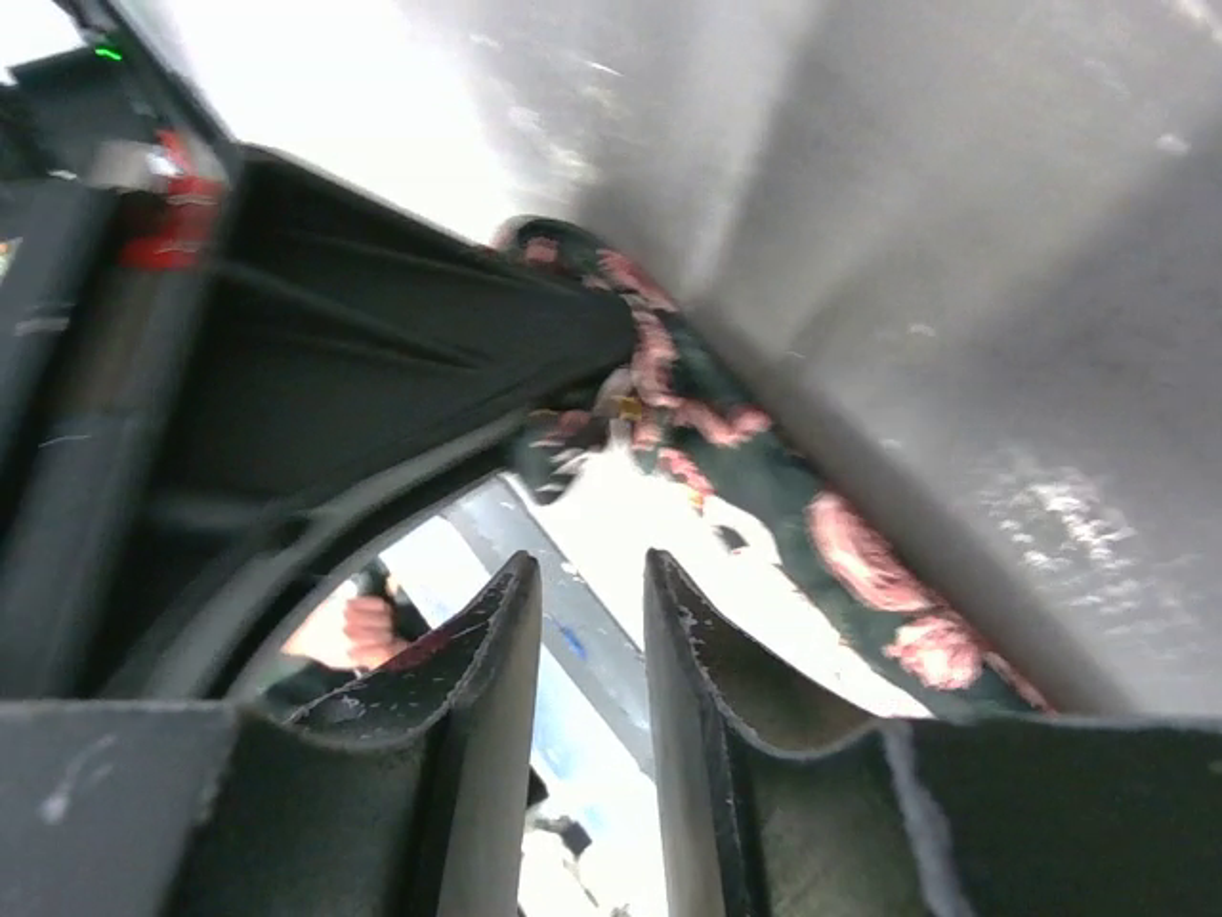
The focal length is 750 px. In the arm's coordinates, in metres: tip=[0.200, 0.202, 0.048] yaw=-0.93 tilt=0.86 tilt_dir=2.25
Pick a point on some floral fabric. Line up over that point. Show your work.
Floral fabric: pixel (697, 428)
Where the gripper would land: (710, 478)
Gap right in the picture: about -0.006 m
Gap up in the picture: about 0.011 m
Picture right, in the arm's axes = (cos(yaw), sin(yaw)) = (cos(-0.93), sin(-0.93)) = (0.598, -0.802)
Picture up, in the arm's axes = (-sin(yaw), cos(yaw)) = (0.802, 0.598)
Move = gap right * picture right + gap up * picture up = -0.006 * (0.598, -0.802) + 0.011 * (0.802, 0.598) = (0.005, 0.011) m
Goal = tip + move = (0.200, 0.202) + (0.005, 0.011) = (0.205, 0.213) m
Distance to move = sqrt(0.005^2 + 0.011^2) = 0.012 m
Lined up before moving (within 0.02 m)? 0.012 < 0.02, so yes
